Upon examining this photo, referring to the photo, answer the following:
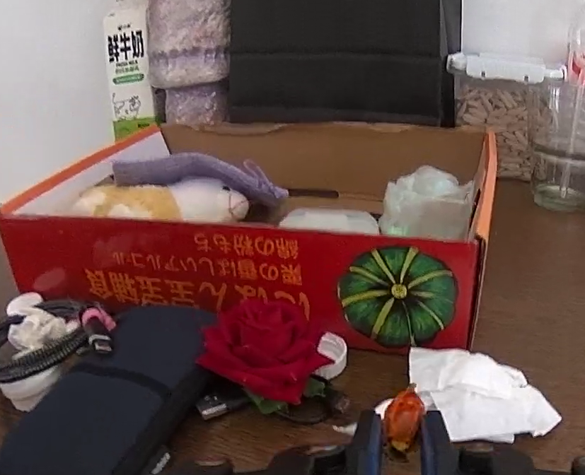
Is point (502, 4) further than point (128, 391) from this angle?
Yes

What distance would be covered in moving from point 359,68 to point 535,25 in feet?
0.71

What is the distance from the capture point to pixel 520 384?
0.21 meters

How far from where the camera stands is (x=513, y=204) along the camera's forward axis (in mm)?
454

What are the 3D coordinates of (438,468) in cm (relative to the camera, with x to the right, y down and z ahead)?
(2.7, 4.5, 9.3)

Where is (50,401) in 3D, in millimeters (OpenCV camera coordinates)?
(-116, 71, 218)

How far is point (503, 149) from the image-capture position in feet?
1.66

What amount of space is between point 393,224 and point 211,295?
12.4cm

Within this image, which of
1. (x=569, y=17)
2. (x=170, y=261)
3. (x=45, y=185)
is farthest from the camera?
(x=569, y=17)

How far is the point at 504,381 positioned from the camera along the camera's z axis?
0.675 ft

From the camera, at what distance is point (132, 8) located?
666 mm

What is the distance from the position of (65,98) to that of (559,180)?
85.2 cm

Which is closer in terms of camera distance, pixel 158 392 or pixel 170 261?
pixel 158 392

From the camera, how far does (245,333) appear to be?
0.24 metres

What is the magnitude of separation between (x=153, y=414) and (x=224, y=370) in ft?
0.13

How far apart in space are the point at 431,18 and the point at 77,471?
479mm

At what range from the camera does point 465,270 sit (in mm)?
233

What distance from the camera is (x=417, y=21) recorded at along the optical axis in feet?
1.60

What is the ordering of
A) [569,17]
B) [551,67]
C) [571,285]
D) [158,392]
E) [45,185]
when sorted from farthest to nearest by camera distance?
[569,17], [551,67], [45,185], [571,285], [158,392]

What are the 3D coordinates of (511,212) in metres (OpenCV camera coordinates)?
(0.191, -0.025, 0.436)

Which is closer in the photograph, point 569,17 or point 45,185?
point 45,185

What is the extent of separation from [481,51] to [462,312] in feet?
1.46

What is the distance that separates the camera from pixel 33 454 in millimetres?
188
